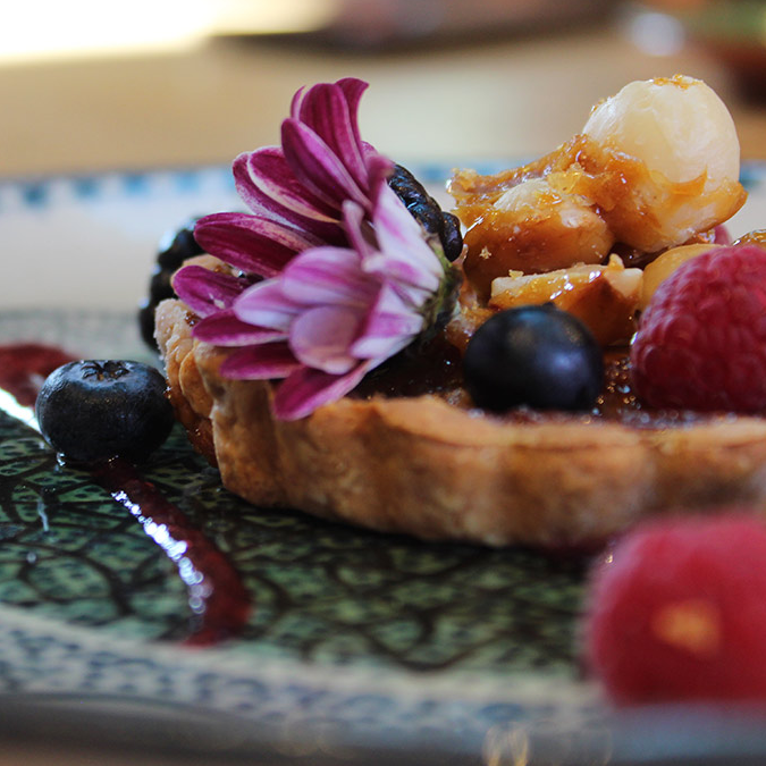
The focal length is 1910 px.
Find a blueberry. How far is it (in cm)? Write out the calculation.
Pixel: (532, 361)
Edges: (463, 361), (603, 362)
Span in the image = √((603 - 463)² + (362 - 361)²) = 140 px
Real span ≈ 1.3 cm
Distance = focal length · real span / span in the image = 1910 · 1.3 / 140 = 17.7 cm
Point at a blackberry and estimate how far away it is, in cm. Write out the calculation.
Pixel: (165, 277)
Edges: (141, 336), (190, 224)
Span in the image = √((190 - 141)² + (336 - 224)²) = 122 px
Real span ≈ 1.5 cm
Distance = focal length · real span / span in the image = 1910 · 1.5 / 122 = 23.5 cm
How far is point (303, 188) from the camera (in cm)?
19.3
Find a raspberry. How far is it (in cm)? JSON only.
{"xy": [721, 617], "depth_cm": 14.5}
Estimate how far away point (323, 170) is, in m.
0.190
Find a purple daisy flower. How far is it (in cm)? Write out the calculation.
Pixel: (314, 261)
Edges: (295, 417), (339, 82)
Span in the image = √((339 - 295)² + (417 - 82)²) = 338 px
Real span ≈ 3.3 cm
Distance = focal length · real span / span in the image = 1910 · 3.3 / 338 = 18.6 cm
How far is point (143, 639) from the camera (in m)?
0.165
